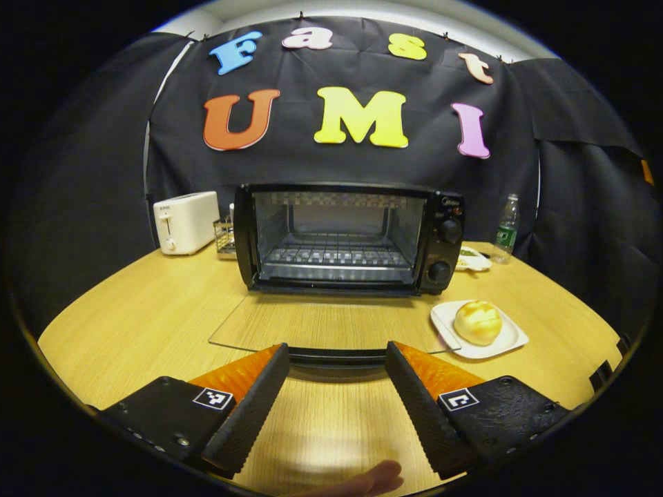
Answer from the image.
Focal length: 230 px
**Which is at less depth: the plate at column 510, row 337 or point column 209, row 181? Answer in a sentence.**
It looks like the plate at column 510, row 337 is nearer.

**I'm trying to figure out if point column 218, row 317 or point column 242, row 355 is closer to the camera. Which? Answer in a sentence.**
Point column 242, row 355 is the nearer one.

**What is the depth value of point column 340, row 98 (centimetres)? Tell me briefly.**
Estimated at 60.6 centimeters.

